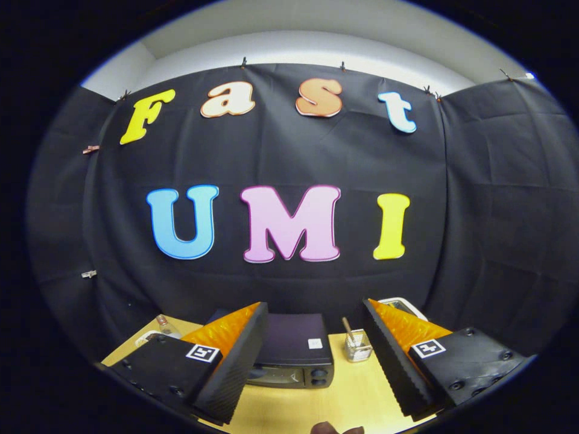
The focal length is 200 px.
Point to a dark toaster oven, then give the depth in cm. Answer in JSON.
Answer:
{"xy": [295, 356], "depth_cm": 30.3}

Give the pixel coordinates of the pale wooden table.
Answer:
(355, 398)

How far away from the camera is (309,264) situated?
686 millimetres

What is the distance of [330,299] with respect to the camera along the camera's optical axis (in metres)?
0.693

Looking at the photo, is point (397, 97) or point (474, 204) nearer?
point (474, 204)

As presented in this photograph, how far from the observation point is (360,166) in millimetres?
670

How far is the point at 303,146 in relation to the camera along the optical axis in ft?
2.187

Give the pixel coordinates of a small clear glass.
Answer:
[357, 348]

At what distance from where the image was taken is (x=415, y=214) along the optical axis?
68.0 centimetres

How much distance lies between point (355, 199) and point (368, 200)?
52 mm

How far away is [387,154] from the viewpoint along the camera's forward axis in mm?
668

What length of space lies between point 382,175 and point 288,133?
39.2 centimetres

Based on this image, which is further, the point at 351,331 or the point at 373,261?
the point at 373,261

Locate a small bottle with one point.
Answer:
(164,326)

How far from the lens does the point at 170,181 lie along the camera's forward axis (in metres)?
0.669

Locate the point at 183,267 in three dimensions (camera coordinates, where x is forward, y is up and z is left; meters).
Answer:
(0.692, -0.222, 0.433)

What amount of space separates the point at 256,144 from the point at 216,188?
23.0 centimetres

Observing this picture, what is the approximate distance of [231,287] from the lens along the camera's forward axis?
0.695m

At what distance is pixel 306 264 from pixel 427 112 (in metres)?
0.993

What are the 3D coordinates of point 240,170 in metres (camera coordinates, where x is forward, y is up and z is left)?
(0.672, 0.187, 0.177)
